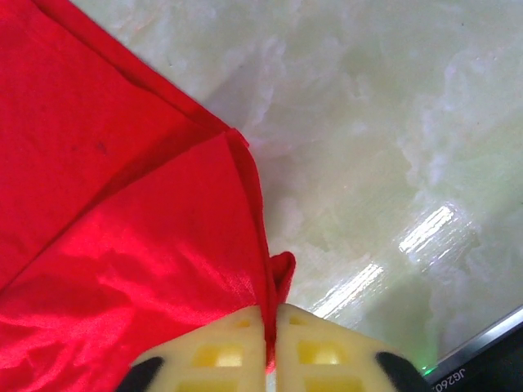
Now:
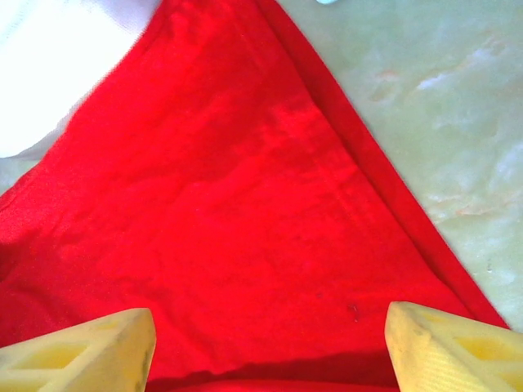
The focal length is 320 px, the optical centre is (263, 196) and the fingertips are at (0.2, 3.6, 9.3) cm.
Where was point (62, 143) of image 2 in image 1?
out of view
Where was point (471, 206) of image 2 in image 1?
[141, 20]
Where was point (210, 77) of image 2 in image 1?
out of view
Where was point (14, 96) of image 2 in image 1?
out of view
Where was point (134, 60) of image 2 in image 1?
out of view
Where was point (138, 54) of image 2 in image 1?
out of view
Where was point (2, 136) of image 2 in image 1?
out of view
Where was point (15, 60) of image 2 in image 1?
out of view
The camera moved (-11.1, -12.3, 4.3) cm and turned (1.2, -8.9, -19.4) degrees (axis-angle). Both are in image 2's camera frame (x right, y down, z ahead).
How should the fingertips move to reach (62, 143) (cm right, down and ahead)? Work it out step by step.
In image 1: out of view, so can't triangulate
Depth by eye ≈ 25.7 cm
Right of the camera ≈ -16.4 cm
Down from the camera ≈ -4.3 cm
From the fingertips = (right, down, depth) - fingertips = (-16.4, -4.3, 25.7) - (0.2, 3.6, 9.3) = (-16.6, -7.9, 16.4) cm
Between the fingers? no
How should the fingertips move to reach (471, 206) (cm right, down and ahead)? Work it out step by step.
In image 1: (141, 20)
Lens distortion: small
Corrected for the turn = (141, 20) rotated by (-1.2, 8.9, 19.4) degrees = (256, 13)
Parallax in x = 256 - 471 = -215 px
Pixels from centre = 256 - 263 = -7 px
Depth = (focal length × move right - pixels from centre × move ahead) / parallax = (320 × (-11.1) - (-7) × 4.3) / (-215) = (-3552 - (-30.1)) / (-215) = -3521.9 / (-215) = 16.4 cm
Right of the camera = (x - centre x) × depth / focal length = (471 - 263) × 16.4 / 320 = 10.7 cm
Down from the camera = (y - centre y) × depth / focal length = (206 - 196) × 16.4 / 320 = 0.5 cm
From the fingertips = (right, down, depth) - fingertips = (10.7, 0.5, 16.4) - (0.2, 3.6, 9.3) = (10.5, -3.1, 7.1) cm
Between the fingers? no
